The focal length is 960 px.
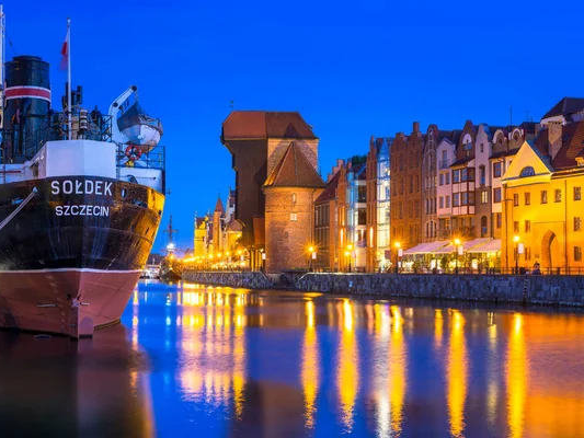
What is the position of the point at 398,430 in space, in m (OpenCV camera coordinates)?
(1.85, 3.69, 16.79)

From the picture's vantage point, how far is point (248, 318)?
4673cm

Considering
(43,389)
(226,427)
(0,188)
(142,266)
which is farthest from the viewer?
(142,266)

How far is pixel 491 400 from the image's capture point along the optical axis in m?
20.1

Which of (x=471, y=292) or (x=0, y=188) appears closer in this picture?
(x=0, y=188)

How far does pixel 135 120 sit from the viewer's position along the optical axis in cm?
4199

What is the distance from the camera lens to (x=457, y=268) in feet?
211

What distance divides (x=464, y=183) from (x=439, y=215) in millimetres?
4014

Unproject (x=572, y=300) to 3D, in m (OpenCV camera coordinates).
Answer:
(14.30, 4.16, 49.22)

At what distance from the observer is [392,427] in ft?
56.0

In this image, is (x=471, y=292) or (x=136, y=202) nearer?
(x=136, y=202)

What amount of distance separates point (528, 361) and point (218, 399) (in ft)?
35.0

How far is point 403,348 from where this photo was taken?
30697 mm

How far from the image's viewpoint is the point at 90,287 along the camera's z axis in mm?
31695

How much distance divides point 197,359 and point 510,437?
42.4ft

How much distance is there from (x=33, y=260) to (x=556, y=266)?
39276mm

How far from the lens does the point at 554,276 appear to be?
5128 centimetres

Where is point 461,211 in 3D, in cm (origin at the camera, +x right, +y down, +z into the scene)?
(1322, -55, 7502)

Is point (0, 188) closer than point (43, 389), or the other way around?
point (43, 389)

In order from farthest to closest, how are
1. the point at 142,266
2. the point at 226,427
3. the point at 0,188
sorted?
the point at 142,266, the point at 0,188, the point at 226,427

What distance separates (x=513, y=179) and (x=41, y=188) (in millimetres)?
41967

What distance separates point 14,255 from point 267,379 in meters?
12.4

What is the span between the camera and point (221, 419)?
17.7 m
